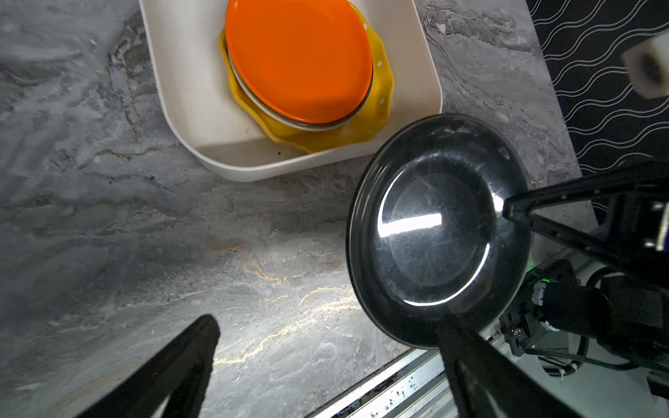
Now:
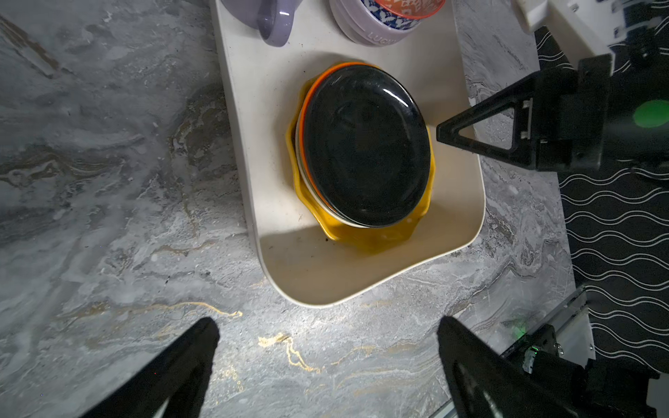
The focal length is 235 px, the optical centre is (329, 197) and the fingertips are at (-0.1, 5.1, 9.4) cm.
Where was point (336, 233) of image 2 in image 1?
[287, 143]
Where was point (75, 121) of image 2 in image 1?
[16, 38]
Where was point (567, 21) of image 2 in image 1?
out of view
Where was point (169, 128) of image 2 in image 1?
[108, 46]
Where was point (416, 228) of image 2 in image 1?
[381, 129]
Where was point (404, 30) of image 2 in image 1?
out of view
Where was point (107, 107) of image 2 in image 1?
[45, 26]
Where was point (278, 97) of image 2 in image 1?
[216, 16]
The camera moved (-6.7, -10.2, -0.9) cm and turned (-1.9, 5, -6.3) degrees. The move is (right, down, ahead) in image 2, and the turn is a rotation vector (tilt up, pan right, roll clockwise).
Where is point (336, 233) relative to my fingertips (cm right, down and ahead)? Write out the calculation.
Same point in image 1: (287, 143)
Lens distortion: small
Without the rotation = (287, 143) rotated by (1.9, -5, 6.3) degrees = (272, 128)
Disparity in y = 128 − 233 = -105 px
Pixels from centre = 128 − 197 = -69 px
Depth = (focal length × move down − pixels from centre × move ahead) / disparity = (235 × (-10.2) − (-69) × (-0.9)) / (-105) = (-2397 − 62.1) / (-105) = -2459.1 / (-105) = 23.4 cm
Right of the camera ≈ 0.7 cm
Down from the camera ≈ 3.4 cm
Offset = (right, down, depth) − fingertips = (0.7, 3.4, 23.4) − (-0.1, 5.1, 9.4) = (0.8, -1.7, 14.0) cm
Would closing now pinch that exact spot? no
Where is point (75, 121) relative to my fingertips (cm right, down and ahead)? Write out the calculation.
Same point in image 1: (16, 38)
Lens distortion: small
Without the rotation = (16, 38) rotated by (1.9, -5, 6.3) degrees = (-35, -37)
Disparity in y = -37 − 121 = -158 px
Pixels from centre = -37 − 197 = -234 px
Depth = (focal length × move down − pixels from centre × move ahead) / disparity = (235 × (-10.2) − (-234) × (-0.9)) / (-158) = (-2397 − 210.6) / (-158) = -2607.6 / (-158) = 16.5 cm
Right of the camera ≈ -18.0 cm
Down from the camera ≈ -5.0 cm
Offset = (right, down, depth) − fingertips = (-18.0, -5.0, 16.5) − (-0.1, 5.1, 9.4) = (-17.9, -10.1, 7.1) cm
Would closing now pinch that exact spot? no
